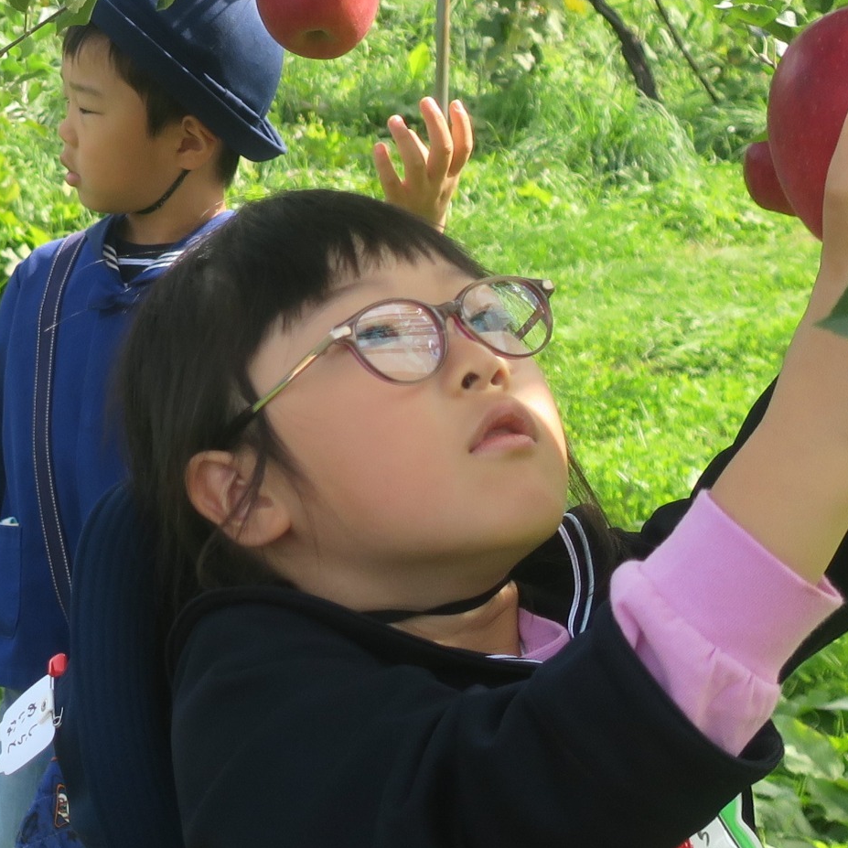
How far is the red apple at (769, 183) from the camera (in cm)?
131.2
